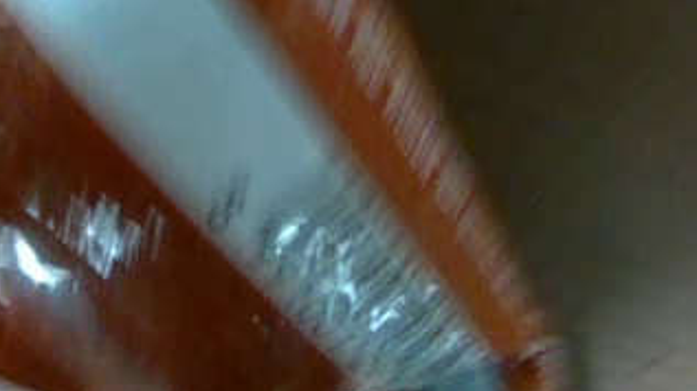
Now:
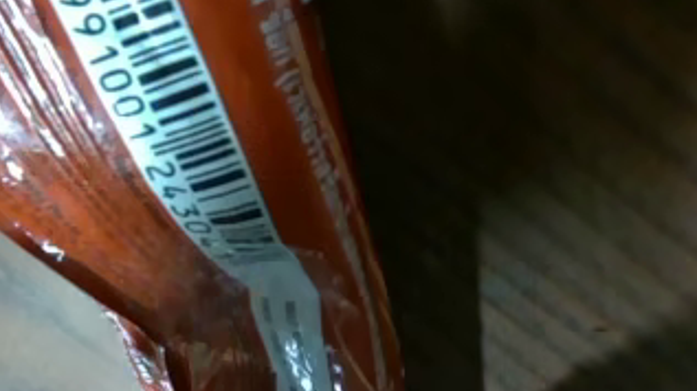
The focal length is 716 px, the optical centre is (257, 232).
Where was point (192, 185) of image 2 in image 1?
moved
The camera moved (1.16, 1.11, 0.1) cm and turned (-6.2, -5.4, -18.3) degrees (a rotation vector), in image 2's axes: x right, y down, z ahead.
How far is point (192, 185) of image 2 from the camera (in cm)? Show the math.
Same point in image 1: it moved, so can't triangulate
Depth ≈ 6.9 cm
